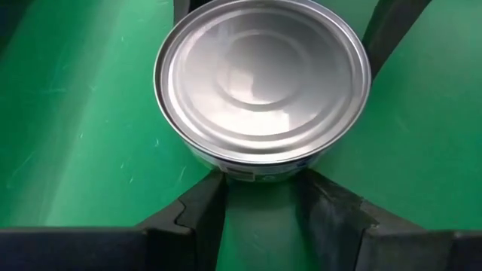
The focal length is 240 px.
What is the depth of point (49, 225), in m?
0.11
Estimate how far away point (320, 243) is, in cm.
8.2
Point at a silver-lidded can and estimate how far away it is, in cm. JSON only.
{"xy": [263, 77], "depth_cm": 9.1}
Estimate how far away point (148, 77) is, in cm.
13.8
